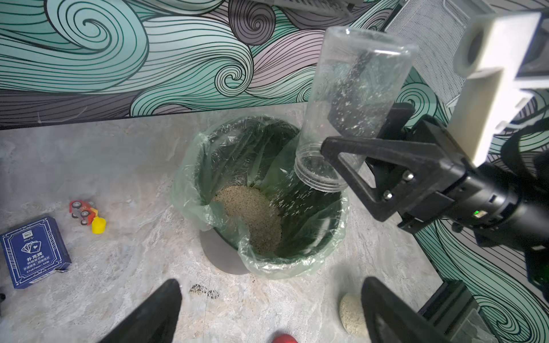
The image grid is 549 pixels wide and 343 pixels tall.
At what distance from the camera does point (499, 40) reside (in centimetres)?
11.3

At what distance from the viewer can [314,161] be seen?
187mm

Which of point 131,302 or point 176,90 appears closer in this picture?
point 131,302

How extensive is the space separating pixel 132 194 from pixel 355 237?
1.868 feet

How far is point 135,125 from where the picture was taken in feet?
1.602

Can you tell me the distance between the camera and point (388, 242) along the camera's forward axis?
57.5cm

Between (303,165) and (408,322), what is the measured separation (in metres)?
0.142

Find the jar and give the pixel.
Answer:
(356, 80)

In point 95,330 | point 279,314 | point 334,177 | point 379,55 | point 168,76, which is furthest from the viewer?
point 168,76

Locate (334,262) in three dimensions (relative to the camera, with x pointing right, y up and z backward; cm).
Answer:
(16.4, -20.9, -49.3)

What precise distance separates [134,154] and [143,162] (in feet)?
0.092

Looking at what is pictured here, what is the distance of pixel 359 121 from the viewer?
0.479 feet

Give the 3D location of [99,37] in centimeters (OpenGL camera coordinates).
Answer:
(-32.9, 24.9, -36.9)

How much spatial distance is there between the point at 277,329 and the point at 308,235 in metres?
0.243

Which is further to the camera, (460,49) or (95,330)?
(95,330)

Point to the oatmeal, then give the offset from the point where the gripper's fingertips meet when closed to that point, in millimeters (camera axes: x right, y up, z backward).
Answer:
[252,216], offset (-40, -35, -327)

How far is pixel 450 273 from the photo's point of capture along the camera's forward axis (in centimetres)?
61.6

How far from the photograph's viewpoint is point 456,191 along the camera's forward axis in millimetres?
131

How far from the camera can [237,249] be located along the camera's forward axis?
19.5 centimetres
